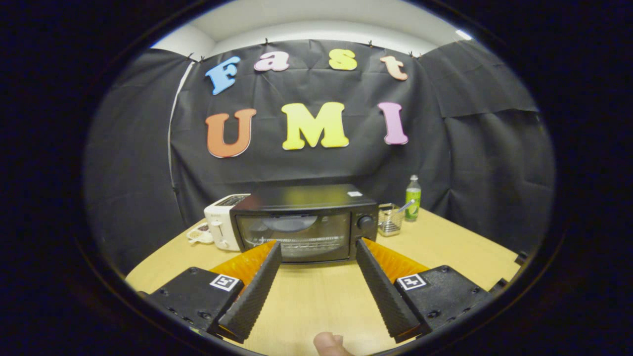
closer to camera: the spot at (305, 68) or the white pop-up toaster at (221, 221)? Answer in a sentence.

In this photo, of the spot at (305, 68) and the white pop-up toaster at (221, 221), the one closer to the camera is the white pop-up toaster at (221, 221).

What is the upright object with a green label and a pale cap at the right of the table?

A bottle

Tell me the distance between the camera and the green bottle at (414, 195). Give it in centimeters. Answer in a sentence.

The camera sees the green bottle at (414, 195) at a depth of 56.3 cm.

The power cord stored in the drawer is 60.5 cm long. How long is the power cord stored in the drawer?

60.5 cm

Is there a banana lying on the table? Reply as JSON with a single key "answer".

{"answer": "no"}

How far from the green bottle at (414, 195) is the point at (200, 234) in centimeters? Answer in a sentence.

As the crow flies, the point at (200, 234) to the green bottle at (414, 195) is 85.8 cm.

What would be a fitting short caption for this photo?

Gripper facing a toaster oven

